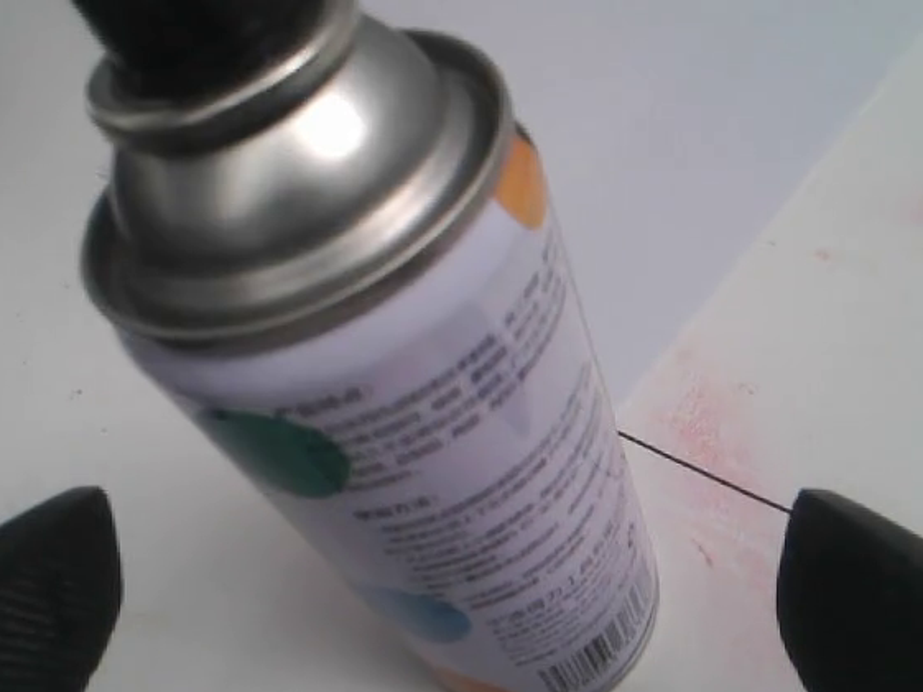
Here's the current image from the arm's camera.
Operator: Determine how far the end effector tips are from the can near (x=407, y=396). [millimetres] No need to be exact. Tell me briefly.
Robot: 39 millimetres, roughly.
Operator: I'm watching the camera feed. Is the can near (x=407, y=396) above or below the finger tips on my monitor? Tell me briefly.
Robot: The can near (x=407, y=396) appears above the finger tips in the picture.
